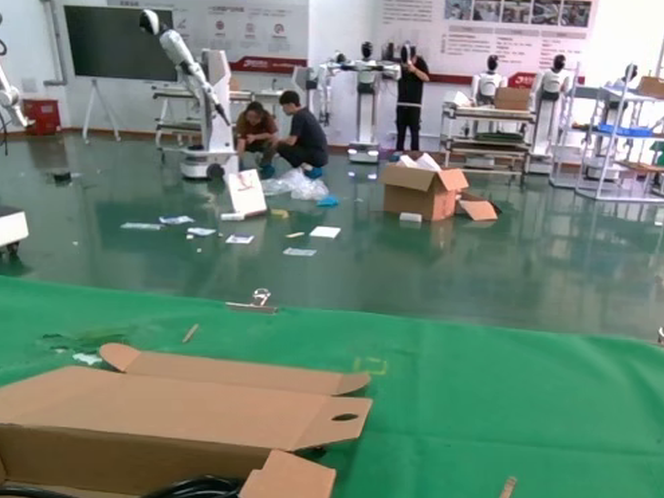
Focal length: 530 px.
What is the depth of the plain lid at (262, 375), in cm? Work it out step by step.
Actual span ≈ 29.7 cm
Edge pixels: (100, 356), (363, 387)
Span in the image = √((363 − 100)² + (387 − 356)²) = 265 px
Depth = focal length × actual span ÷ span in the image = 530 × 29.7 ÷ 265 = 59.4 cm
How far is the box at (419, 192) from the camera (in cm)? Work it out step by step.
Actual span ≈ 55.9 cm
Edge pixels: (385, 190), (455, 196)
Span in the image = √((455 − 385)² + (196 − 190)²) = 70 px
Depth = focal length × actual span ÷ span in the image = 530 × 55.9 ÷ 70 = 423.2 cm
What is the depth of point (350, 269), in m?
3.157
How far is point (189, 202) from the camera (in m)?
4.149
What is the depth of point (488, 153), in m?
5.338
